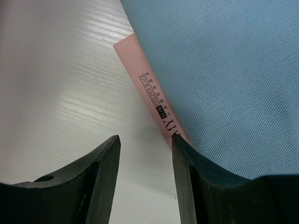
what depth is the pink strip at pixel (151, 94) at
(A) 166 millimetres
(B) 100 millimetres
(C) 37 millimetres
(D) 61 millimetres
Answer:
A
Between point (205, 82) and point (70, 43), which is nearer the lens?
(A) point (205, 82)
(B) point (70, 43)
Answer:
A
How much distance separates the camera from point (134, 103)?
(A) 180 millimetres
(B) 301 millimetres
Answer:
A
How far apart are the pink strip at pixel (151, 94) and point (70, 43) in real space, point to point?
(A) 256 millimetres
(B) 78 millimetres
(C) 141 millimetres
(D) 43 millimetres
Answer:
B
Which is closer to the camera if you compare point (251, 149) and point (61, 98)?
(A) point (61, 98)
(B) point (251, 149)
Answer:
B
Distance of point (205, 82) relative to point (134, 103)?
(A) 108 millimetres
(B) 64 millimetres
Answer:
B
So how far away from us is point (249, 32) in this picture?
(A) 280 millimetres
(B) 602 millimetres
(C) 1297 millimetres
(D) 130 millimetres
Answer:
D
